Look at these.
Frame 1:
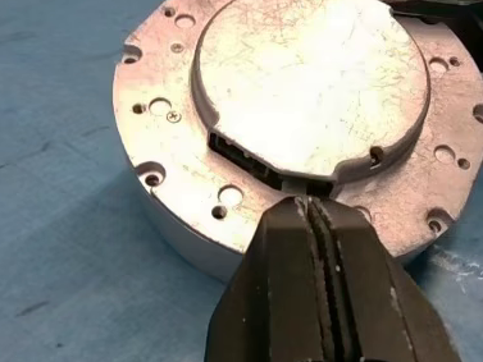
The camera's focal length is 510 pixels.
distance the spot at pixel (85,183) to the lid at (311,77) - 3.1 in
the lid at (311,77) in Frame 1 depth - 4.6 in
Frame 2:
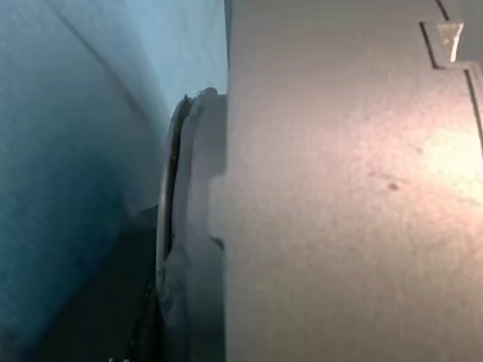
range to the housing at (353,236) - 2.3 in
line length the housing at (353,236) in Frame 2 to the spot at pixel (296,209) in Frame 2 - 0.3 in
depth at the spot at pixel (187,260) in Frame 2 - 2.7 in
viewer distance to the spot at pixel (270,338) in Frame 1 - 2.4 in
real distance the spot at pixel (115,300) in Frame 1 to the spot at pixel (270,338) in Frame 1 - 2.7 in
